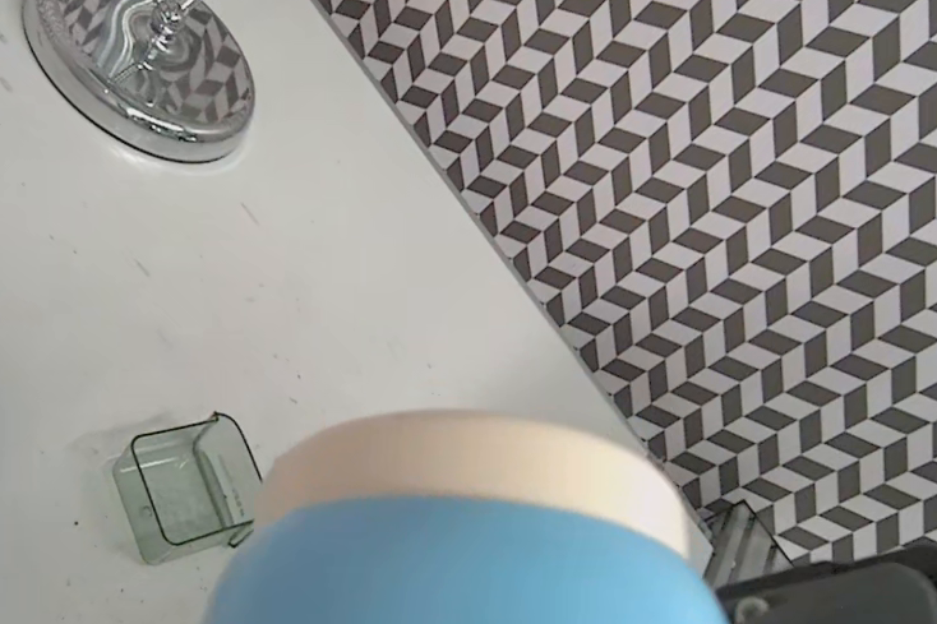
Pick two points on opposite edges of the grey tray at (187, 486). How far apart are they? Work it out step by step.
Actual size ≈ 6.0 cm
Opposite edges: (173, 428), (207, 551)
Apparent size = √((207 − 173)² + (551 − 428)²) = 128 px
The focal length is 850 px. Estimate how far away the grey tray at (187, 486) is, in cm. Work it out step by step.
Distance from the camera = focal length × actual size ÷ apparent size = 850 × 6.0 ÷ 128 = 39.8 cm
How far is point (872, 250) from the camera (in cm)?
64.7
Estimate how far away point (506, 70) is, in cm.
73.7
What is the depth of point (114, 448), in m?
0.407
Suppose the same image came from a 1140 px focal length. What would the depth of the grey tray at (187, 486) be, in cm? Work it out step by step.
Distance from the camera = focal length × actual size ÷ apparent size = 1140 × 6.0 ÷ 128 = 53.4 cm
